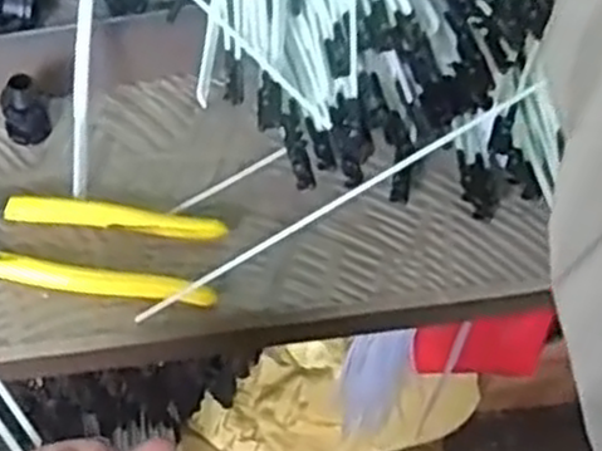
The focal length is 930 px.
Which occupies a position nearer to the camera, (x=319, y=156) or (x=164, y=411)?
(x=319, y=156)

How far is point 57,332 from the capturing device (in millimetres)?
427

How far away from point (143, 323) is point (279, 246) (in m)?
0.08

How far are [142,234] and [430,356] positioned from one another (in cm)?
55.3

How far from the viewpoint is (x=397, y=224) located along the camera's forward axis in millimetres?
476

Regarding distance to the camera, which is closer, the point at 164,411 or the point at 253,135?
the point at 253,135

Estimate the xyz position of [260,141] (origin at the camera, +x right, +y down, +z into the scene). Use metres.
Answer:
(-0.021, -0.045, 0.493)

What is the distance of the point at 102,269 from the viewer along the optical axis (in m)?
0.44

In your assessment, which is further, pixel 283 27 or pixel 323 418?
pixel 323 418

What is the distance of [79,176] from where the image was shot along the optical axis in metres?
0.46

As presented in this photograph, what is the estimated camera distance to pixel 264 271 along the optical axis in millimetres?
453

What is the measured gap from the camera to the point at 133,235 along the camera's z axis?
45.2 cm

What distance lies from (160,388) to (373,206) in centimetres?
54.6

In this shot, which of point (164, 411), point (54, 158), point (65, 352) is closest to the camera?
point (65, 352)

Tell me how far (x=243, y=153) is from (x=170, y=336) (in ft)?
0.36

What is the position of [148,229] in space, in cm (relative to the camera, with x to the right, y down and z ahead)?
(-7.3, 0.2, 44.6)

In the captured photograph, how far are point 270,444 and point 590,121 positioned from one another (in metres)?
0.86

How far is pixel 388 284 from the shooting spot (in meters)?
0.45

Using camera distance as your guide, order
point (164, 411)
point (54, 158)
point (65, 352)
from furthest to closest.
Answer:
point (164, 411)
point (54, 158)
point (65, 352)

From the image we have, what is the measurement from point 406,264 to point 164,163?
0.14 meters

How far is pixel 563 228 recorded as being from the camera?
29.9 centimetres

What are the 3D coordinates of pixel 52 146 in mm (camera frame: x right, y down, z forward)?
(-129, -41, 475)

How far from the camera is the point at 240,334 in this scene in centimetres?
44.8
